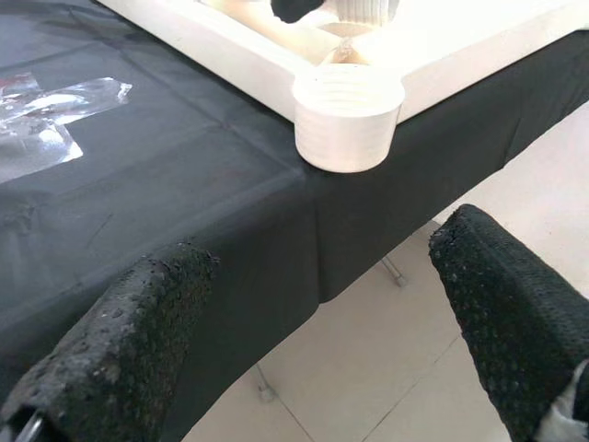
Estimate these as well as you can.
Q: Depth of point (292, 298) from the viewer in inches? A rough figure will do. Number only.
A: 9
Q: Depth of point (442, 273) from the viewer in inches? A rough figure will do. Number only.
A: 4
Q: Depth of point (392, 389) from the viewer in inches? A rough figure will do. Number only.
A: 32
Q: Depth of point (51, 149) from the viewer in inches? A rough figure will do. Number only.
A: 9
